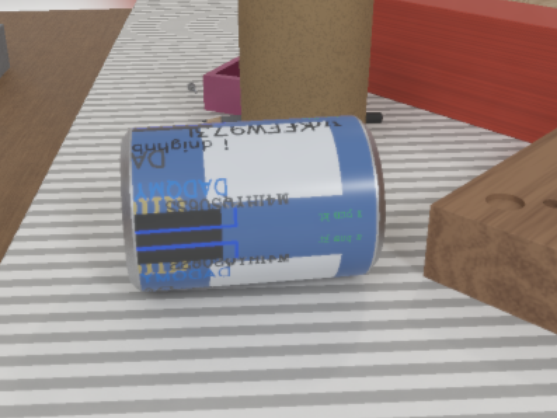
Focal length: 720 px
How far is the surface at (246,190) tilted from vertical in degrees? 35
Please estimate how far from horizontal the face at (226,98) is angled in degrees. 90
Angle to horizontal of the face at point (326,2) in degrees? 90
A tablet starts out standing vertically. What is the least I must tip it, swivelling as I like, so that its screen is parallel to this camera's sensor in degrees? 27
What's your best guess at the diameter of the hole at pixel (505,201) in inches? 0.7
